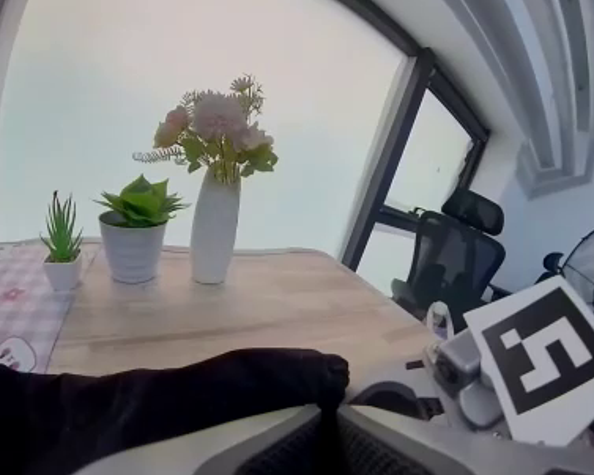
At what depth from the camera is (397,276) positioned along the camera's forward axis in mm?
1667

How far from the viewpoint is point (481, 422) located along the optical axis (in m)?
0.076

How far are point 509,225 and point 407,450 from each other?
8.953ft

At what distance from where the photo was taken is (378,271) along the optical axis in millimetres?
1540

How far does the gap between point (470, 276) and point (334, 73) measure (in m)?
1.186

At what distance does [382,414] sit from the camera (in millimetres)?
79

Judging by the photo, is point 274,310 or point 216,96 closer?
point 216,96

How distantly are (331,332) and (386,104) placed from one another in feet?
3.968

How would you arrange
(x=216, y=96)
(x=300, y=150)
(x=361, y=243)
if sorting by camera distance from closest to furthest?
(x=216, y=96)
(x=300, y=150)
(x=361, y=243)

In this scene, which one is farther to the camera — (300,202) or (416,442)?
(300,202)

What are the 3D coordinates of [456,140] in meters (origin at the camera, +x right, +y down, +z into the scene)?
(1.069, -0.725, 1.439)

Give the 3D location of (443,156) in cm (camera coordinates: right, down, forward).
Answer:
(95.8, -58.7, 143.5)

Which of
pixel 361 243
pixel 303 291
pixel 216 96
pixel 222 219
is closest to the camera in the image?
pixel 216 96

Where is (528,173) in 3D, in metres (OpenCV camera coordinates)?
(2.133, -0.734, 1.678)

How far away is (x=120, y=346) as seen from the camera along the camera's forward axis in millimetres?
229

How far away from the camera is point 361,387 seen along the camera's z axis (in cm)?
14.3

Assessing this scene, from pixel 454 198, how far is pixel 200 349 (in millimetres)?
1289

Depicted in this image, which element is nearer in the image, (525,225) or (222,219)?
(222,219)

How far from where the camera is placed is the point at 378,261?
1.500m

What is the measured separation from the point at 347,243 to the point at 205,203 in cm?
101.8

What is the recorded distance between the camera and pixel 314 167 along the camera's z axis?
43.27 inches

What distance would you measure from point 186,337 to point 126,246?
16.6cm

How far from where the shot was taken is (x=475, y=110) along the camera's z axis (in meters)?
1.344
